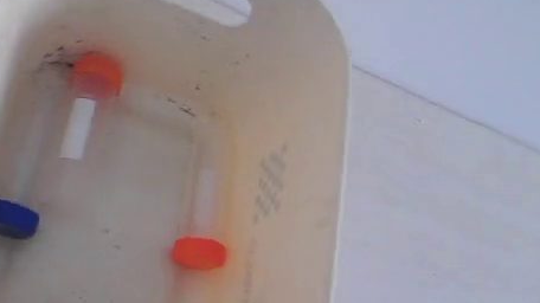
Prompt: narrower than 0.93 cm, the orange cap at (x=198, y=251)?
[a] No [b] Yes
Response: a

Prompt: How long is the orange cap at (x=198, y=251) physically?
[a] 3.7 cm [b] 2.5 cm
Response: a

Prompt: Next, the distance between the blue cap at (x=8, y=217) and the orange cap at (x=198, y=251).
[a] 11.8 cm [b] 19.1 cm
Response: a

